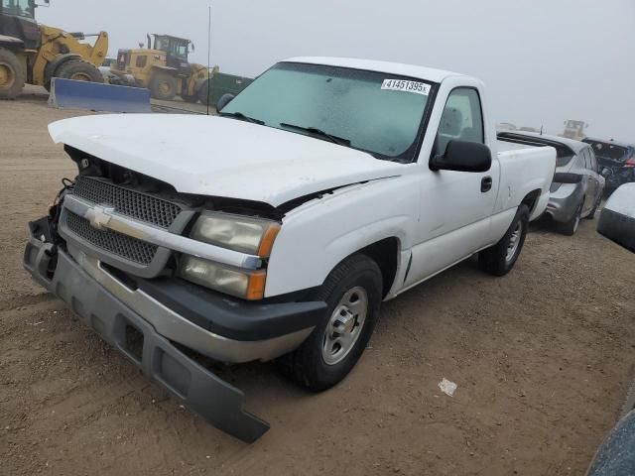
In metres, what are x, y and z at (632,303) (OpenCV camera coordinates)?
(3.46, 0.72, 5.64)

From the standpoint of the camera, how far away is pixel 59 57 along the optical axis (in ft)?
53.3

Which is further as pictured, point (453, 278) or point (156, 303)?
point (453, 278)

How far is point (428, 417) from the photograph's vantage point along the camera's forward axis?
3047mm

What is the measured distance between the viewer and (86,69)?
1662 centimetres

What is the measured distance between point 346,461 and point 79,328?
1.90 m

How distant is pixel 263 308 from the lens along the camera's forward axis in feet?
7.45

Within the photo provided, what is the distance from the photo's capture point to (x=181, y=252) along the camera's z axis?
7.52 feet

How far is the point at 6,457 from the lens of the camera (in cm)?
230

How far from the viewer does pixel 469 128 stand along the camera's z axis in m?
4.27

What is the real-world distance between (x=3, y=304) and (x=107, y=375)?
3.64 ft

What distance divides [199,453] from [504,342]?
8.87 feet

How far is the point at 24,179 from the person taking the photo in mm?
6703

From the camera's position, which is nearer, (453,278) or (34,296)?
(34,296)

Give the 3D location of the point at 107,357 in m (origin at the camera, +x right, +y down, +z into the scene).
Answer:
(-1.25, 0.71, 3.07)

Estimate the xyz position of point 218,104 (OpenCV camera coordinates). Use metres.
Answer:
(-0.87, -1.17, 4.51)

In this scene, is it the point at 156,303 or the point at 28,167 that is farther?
the point at 28,167

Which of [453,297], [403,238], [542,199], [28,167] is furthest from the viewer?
[28,167]

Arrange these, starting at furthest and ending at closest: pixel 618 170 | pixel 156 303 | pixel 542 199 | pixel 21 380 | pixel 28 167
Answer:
pixel 618 170 → pixel 28 167 → pixel 542 199 → pixel 21 380 → pixel 156 303

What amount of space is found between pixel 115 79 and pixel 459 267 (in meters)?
18.8

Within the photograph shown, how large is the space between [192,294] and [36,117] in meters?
12.8

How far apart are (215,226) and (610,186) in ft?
44.3

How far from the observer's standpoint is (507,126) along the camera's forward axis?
19.0m
